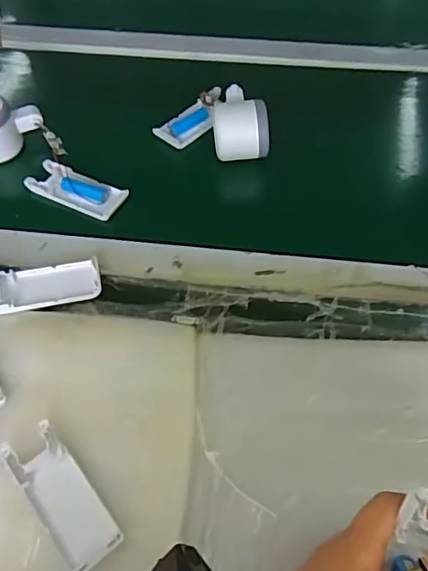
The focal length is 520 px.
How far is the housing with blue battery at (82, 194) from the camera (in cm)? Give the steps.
Edges: (27, 177), (115, 211)
Real size ≈ 9.7 cm
Size in pixels = √((115 - 27)² + (211 - 177)²) = 94 px
Depth = focal length × real size / size in pixels = 520 × 9.7 / 94 = 53.7 cm
